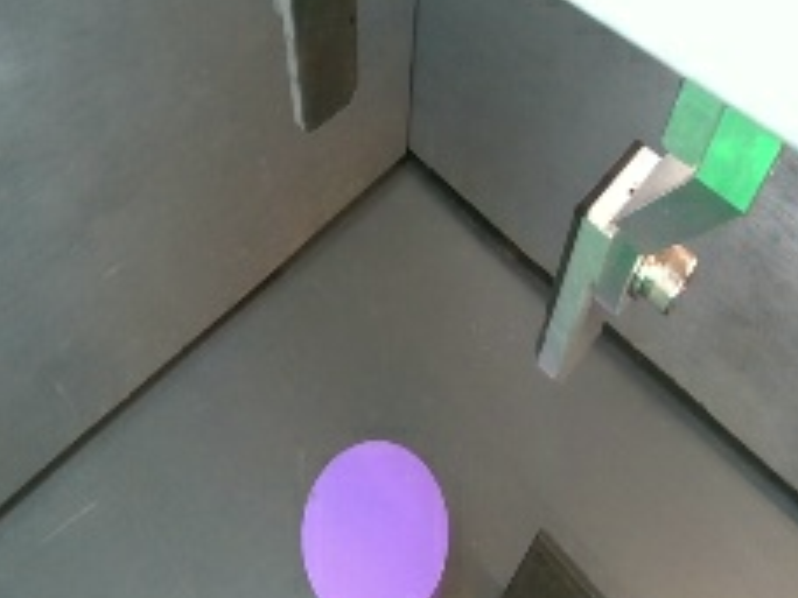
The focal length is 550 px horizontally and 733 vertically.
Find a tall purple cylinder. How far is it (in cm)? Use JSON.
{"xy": [376, 526], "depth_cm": 18.6}
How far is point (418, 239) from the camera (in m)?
0.38
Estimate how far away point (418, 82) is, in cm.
39.4
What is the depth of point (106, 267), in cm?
30.7
